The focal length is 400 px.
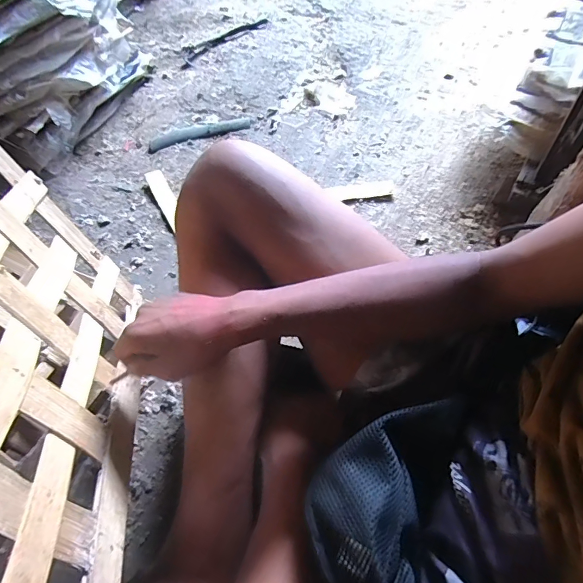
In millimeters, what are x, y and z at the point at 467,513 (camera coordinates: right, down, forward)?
(138, 174, 315)

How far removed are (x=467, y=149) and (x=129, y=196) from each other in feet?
1.993

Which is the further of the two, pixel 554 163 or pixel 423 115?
pixel 423 115

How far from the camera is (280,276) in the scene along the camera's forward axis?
427 millimetres

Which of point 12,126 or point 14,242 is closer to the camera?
point 14,242

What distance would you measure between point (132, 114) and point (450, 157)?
24.88 inches

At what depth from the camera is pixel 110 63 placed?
2.444ft

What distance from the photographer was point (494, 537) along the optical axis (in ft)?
0.949

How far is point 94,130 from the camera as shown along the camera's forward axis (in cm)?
79.9

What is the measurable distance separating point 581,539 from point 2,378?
1.363 ft

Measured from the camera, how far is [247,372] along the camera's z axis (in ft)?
1.339

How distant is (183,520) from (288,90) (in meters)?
0.765

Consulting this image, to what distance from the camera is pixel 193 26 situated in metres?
0.961

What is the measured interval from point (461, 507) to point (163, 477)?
1.173ft

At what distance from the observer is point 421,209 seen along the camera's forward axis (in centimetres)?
66.2

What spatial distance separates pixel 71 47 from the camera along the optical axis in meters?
0.685

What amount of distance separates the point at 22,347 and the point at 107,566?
0.606 feet

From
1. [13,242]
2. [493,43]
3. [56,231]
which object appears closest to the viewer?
[13,242]

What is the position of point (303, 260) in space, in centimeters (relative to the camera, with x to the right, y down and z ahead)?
(1.3, -3.3, 41.9)

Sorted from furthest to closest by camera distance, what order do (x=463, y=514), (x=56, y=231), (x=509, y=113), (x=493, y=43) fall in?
(x=493, y=43) > (x=509, y=113) > (x=56, y=231) > (x=463, y=514)

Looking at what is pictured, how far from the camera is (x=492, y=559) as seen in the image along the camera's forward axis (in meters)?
0.286

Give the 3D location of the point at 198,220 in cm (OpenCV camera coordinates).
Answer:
(-9.7, -7.4, 42.0)
